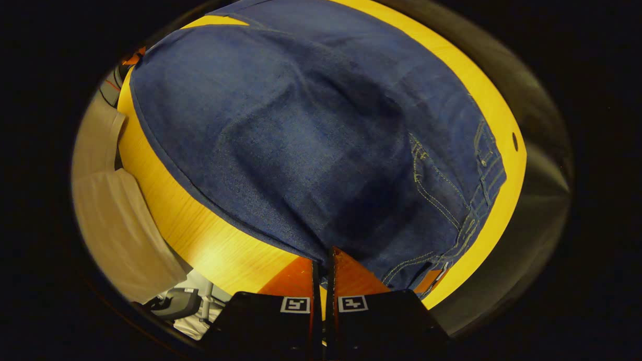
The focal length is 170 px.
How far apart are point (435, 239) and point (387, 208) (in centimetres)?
7.1

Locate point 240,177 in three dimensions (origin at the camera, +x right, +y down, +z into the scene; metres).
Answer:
(-0.063, -0.002, 0.121)

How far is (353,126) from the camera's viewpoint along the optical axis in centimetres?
13.0

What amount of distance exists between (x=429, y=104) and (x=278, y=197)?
181mm

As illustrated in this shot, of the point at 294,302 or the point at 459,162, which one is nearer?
the point at 294,302

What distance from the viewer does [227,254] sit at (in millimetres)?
127

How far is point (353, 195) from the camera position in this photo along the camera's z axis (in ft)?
0.43

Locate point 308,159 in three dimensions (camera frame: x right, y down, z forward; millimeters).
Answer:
(-10, -18, 128)

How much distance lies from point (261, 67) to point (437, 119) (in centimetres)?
18.5

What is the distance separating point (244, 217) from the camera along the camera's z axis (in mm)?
122

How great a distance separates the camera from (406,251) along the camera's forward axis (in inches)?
5.14

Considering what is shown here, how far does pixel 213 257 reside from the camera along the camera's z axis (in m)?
0.13

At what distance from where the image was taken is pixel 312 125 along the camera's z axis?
0.13 m

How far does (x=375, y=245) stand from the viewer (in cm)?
13.0

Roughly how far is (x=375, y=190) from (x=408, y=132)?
0.07 meters

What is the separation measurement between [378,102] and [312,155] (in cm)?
8.1

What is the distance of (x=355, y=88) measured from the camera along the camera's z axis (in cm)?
12.5

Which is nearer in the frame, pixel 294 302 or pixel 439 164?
pixel 294 302

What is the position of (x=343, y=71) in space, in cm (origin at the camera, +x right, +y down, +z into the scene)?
(2.0, -11.3, 12.3)

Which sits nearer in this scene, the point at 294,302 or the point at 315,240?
the point at 294,302

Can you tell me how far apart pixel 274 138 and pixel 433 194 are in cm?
15.3
